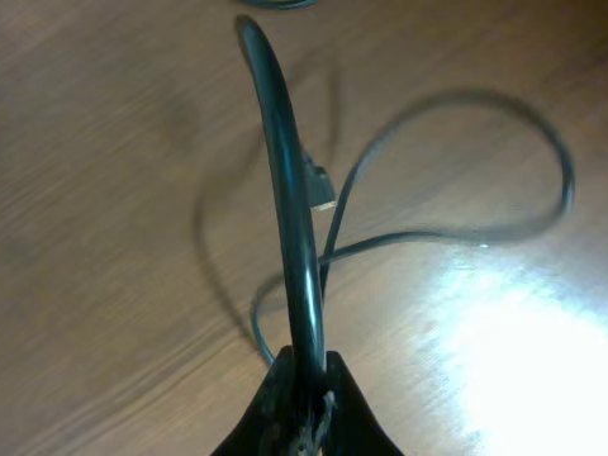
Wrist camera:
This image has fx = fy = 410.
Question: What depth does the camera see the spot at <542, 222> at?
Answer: 0.354m

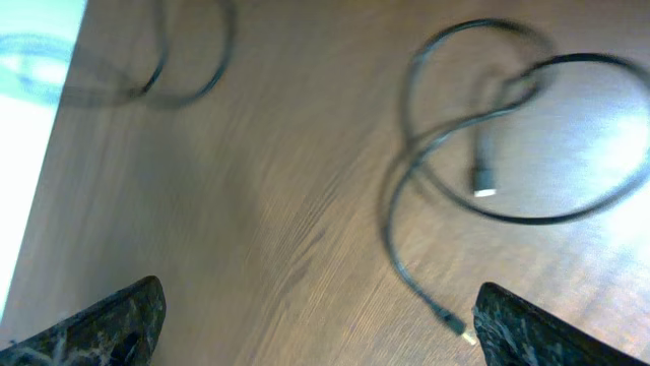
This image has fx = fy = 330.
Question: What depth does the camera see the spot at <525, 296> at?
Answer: 0.300m

